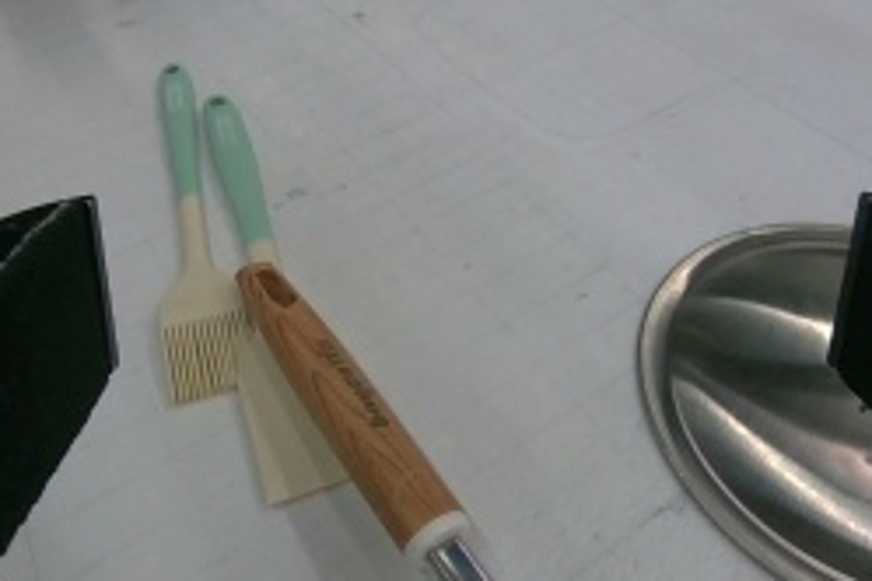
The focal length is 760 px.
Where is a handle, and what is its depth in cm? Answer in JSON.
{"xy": [390, 470], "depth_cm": 20.8}
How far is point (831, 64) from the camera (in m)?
0.371
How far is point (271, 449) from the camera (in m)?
0.242
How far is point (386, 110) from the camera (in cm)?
37.0
